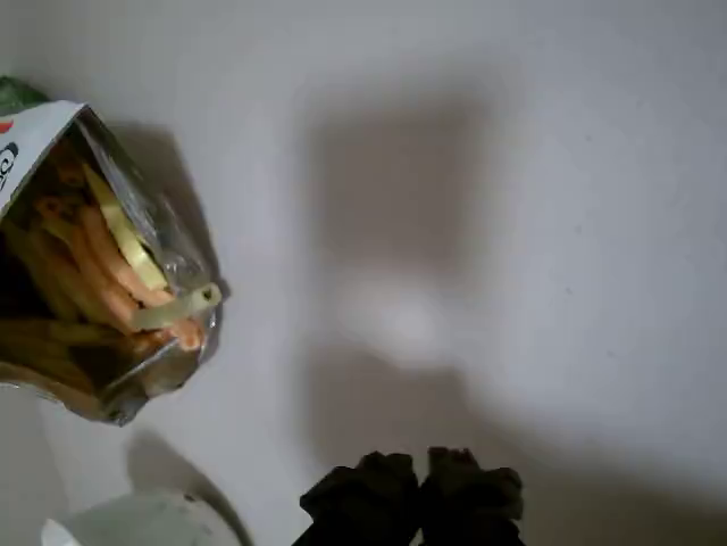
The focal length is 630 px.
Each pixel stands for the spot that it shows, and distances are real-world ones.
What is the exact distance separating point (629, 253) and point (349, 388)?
9.3 cm

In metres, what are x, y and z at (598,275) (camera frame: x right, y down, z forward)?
(0.039, 0.001, 0.125)

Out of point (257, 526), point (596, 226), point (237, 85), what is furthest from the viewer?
point (257, 526)

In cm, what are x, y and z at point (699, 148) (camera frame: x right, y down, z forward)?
(5.5, -2.3, 10.5)

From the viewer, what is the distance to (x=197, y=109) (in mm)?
180

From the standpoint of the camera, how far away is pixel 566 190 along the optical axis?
12.4cm

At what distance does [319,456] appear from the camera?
0.643ft

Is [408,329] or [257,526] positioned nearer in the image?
[408,329]

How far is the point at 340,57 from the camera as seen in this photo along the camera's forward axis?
0.145 meters

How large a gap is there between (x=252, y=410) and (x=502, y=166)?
130mm

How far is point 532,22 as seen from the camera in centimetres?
11.5

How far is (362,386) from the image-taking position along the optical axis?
17.4 centimetres

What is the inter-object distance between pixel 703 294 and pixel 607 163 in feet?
0.109

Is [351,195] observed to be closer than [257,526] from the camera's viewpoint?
Yes

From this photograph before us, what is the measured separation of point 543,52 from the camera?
0.117 metres

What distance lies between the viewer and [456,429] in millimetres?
159

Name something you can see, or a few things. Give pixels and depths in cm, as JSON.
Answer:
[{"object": "packet", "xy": [34, 137], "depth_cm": 12.8}]

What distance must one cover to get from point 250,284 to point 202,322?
0.019m
